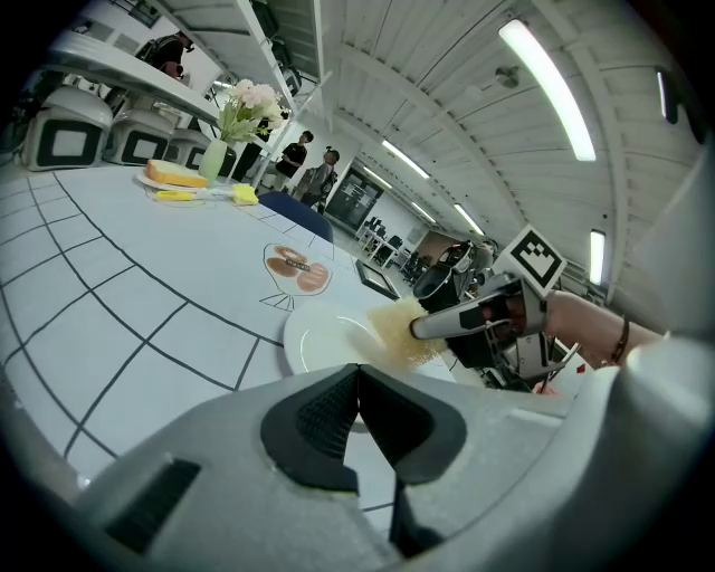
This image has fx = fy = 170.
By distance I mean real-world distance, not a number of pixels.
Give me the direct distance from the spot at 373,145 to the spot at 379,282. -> 16 feet
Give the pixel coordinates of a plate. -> 323,335
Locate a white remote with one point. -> Not in view
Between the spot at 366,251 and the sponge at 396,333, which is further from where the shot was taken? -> The spot at 366,251
